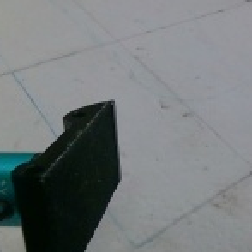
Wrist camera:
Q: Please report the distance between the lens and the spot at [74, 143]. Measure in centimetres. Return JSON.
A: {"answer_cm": 8.3}
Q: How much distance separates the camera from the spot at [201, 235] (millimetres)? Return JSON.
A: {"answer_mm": 145}
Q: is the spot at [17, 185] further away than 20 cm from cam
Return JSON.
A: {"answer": false}
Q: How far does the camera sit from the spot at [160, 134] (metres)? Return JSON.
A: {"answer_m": 0.185}
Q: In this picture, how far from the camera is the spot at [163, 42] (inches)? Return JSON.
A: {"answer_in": 9.6}
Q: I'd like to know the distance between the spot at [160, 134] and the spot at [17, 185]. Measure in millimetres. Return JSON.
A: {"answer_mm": 118}
